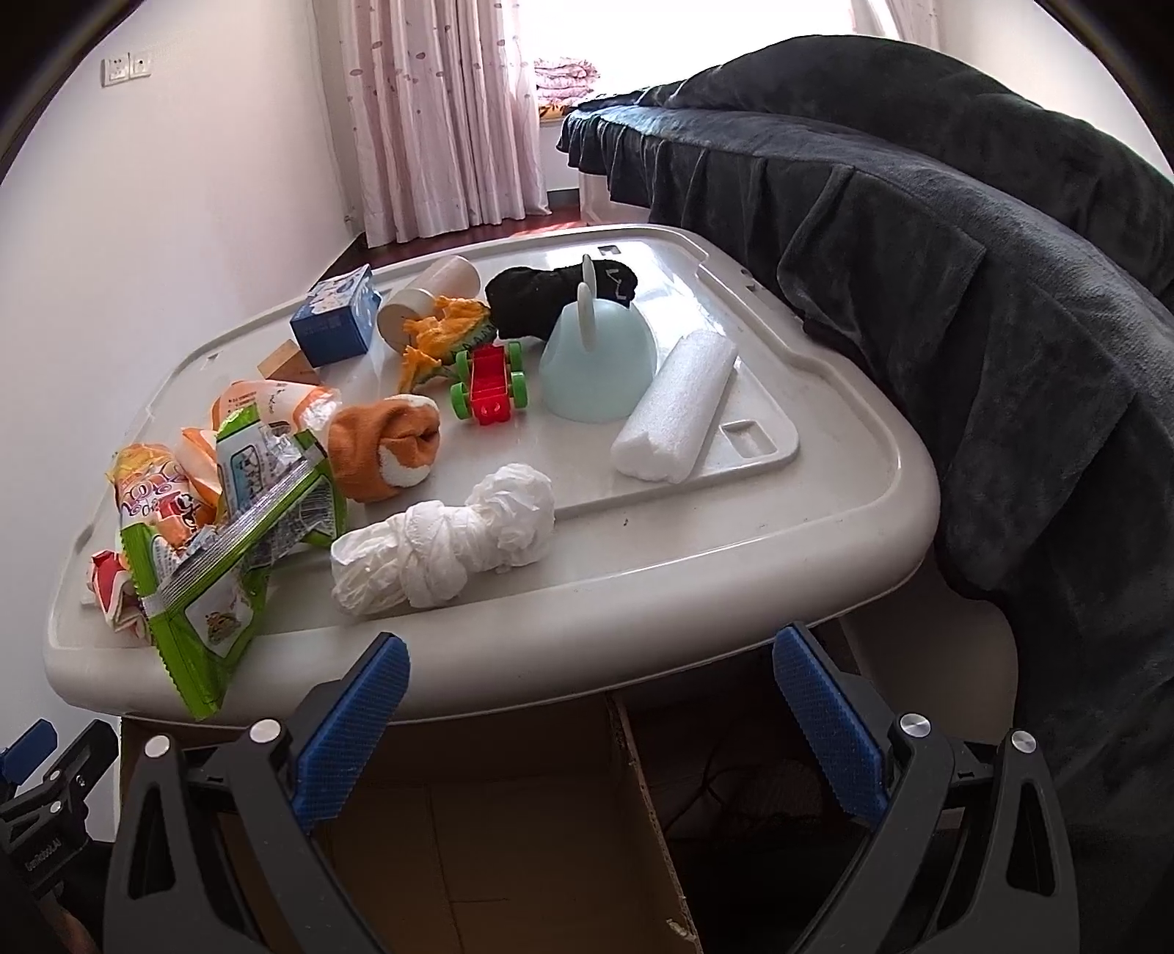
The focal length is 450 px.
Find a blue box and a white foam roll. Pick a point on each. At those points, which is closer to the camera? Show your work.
Blue box: pixel (337, 316), depth ~ 27.2 cm
White foam roll: pixel (674, 404), depth ~ 20.4 cm
Depths: 20.4 < 27.2
Closer: white foam roll
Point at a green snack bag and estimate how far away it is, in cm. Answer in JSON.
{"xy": [219, 572], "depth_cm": 11.5}
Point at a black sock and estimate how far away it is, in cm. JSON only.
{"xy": [558, 293], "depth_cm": 25.3}
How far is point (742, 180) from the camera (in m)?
0.315
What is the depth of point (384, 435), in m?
0.173
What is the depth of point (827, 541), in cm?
16.6
